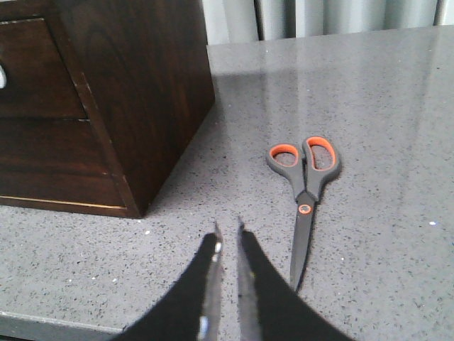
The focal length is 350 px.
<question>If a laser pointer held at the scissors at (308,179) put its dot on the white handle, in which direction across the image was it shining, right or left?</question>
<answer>left</answer>
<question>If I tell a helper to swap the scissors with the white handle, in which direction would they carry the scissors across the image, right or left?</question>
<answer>left</answer>
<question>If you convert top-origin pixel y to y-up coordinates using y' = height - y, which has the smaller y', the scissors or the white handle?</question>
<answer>the scissors</answer>
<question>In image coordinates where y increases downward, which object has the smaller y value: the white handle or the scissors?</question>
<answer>the white handle</answer>
